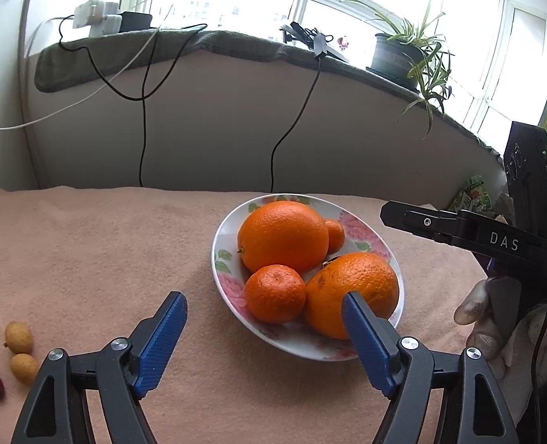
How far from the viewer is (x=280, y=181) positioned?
18.56 inches

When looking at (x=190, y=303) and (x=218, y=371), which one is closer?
(x=218, y=371)

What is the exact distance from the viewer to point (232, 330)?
17.1cm

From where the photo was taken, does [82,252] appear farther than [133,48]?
No

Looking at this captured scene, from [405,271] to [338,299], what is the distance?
181 mm

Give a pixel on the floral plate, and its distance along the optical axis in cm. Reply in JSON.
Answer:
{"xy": [226, 256], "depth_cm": 19.2}

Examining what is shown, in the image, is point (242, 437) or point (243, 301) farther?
point (243, 301)

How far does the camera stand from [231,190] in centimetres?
45.5

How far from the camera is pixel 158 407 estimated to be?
111 millimetres

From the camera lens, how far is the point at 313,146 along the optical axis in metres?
0.439

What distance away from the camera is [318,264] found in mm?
196

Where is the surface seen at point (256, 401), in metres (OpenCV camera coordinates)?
(-0.010, 0.122, 0.132)

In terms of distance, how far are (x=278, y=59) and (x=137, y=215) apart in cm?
30.5

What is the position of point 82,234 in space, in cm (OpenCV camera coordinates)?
(-19.3, 1.1, 19.1)

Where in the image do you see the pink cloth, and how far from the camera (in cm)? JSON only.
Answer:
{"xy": [91, 252], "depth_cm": 18.1}

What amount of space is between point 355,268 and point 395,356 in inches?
3.38

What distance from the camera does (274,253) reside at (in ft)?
0.576

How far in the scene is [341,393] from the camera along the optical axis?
144 millimetres

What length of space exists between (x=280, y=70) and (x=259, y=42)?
2.26 inches
